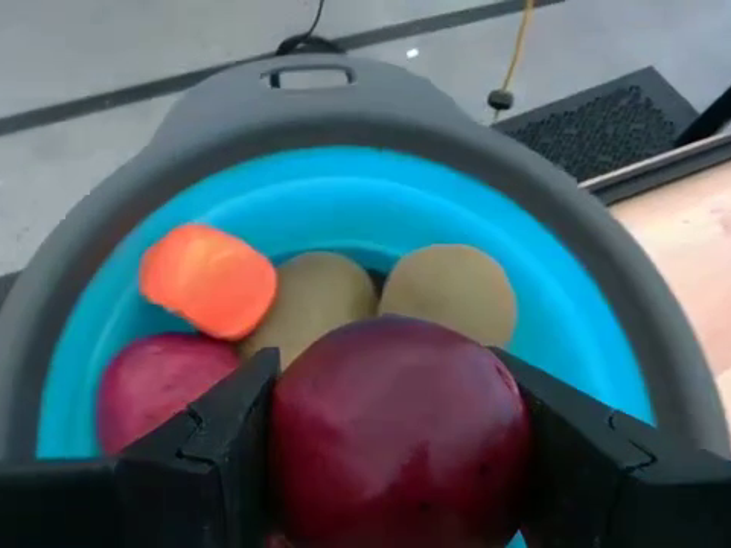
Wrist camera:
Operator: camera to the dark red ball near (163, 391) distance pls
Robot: around 132 millimeters
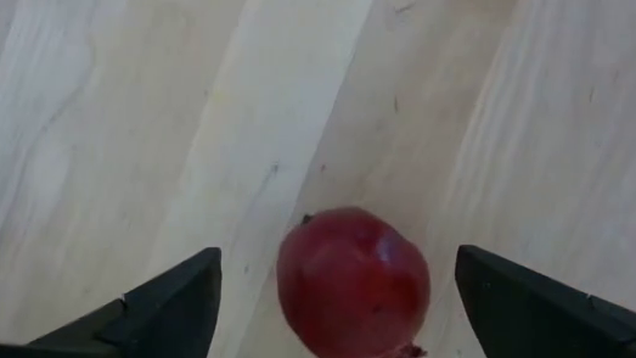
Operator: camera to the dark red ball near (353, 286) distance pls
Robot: around 104 millimeters
